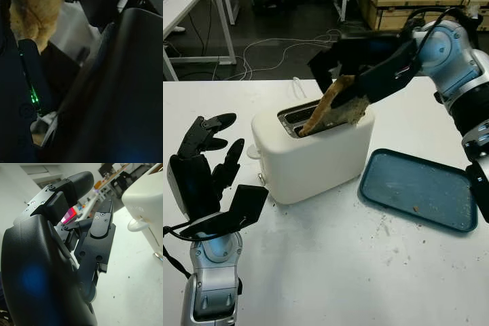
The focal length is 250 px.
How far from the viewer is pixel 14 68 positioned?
73 millimetres

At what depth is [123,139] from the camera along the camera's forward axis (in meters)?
0.059

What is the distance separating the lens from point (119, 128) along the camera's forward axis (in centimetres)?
5.9

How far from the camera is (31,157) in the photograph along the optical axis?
7.1 cm

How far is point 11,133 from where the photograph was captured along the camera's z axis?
71 mm

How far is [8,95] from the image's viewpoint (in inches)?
2.82
